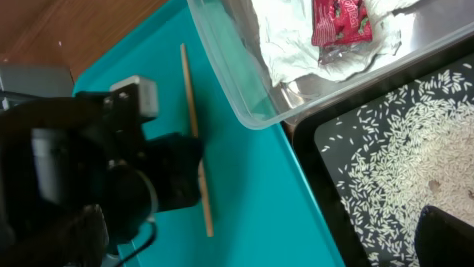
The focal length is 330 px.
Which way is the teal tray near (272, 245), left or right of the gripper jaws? I'd say right.
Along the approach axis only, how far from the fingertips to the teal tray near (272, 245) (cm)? Around 19.5 cm to go.
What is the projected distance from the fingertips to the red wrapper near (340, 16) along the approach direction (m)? 0.224 m along the approach axis.
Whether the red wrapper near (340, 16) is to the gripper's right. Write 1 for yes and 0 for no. 1
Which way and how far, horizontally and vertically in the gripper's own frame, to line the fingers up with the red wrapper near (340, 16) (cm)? It's 7.1 cm right and 2.2 cm up in the gripper's frame.
